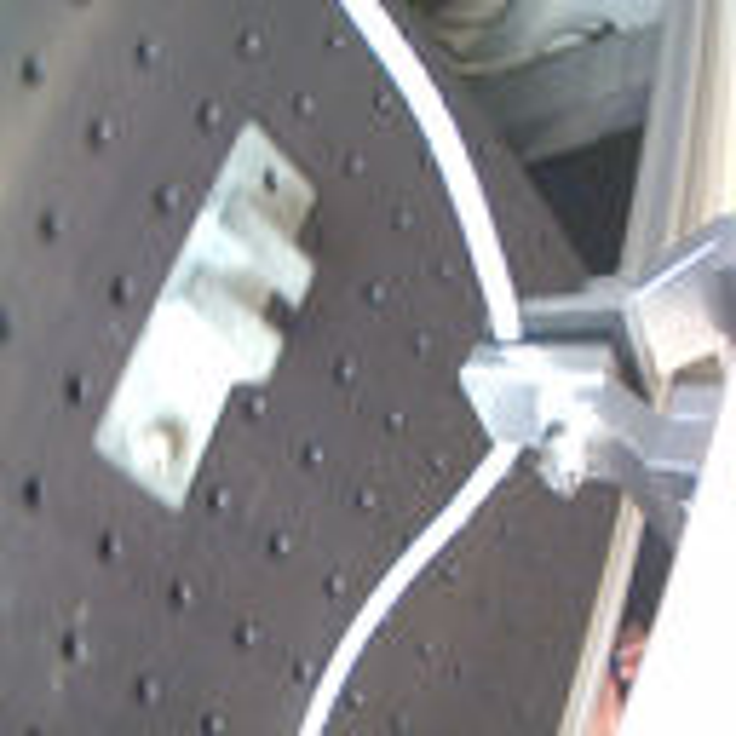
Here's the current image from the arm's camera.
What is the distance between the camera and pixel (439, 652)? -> 23.9 cm
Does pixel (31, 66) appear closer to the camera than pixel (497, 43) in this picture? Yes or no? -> yes
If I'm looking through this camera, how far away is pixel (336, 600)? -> 20.9 cm
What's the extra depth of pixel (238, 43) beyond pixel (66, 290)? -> 3.2 cm
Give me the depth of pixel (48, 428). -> 15.3 cm
